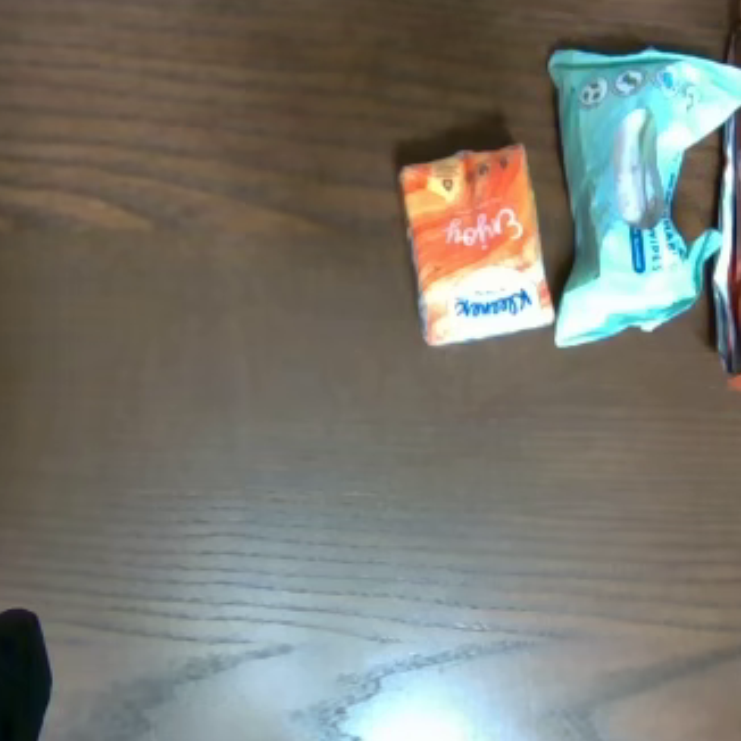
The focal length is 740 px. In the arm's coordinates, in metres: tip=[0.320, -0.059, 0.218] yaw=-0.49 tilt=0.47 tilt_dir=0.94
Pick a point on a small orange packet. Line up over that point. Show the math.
Small orange packet: at (464, 189)
Spot straight below the gripper: (358, 473)
Gap right in the image ≈ 0.040 m
Gap up in the image ≈ 0.116 m
Image right, in the arm's axes = (cos(yaw), sin(yaw)) = (cos(-0.49), sin(-0.49)) = (0.882, -0.471)
Image up, in the arm's axes = (-sin(yaw), cos(yaw)) = (0.471, 0.882)
Move = gap right × image right + gap up × image up = 0.040 × (0.882, -0.471) + 0.116 × (0.471, 0.882) = (0.090, 0.083) m
Goal = tip + move = (0.320, -0.059) + (0.090, 0.083) = (0.410, 0.024) m
Distance to move = √(0.090² + 0.083²) = 0.122 m
Lined up before moving (within 0.02 m)? 0.122 ≥ 0.02, so no
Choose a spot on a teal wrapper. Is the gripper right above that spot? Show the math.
Teal wrapper: at (651, 98)
Spot straight below the gripper: (358, 473)
Gap right in the image ≈ 0.111 m
Gap up in the image ≈ 0.150 m
Image right, in the arm's axes = (cos(yaw), sin(yaw)) = (cos(-0.49), sin(-0.49)) = (0.882, -0.471)
Image up, in the arm's axes = (-sin(yaw), cos(yaw)) = (0.471, 0.882)
Move = gap right × image right + gap up × image up = 0.111 × (0.882, -0.471) + 0.150 × (0.471, 0.882) = (0.169, 0.080) m
Goal = tip + move = (0.320, -0.059) + (0.169, 0.080) = (0.489, 0.021) m
Distance to move = √(0.169² + 0.080²) = 0.187 m
Lined up (within 0.02 m)? 0.187 ≥ 0.02, so no
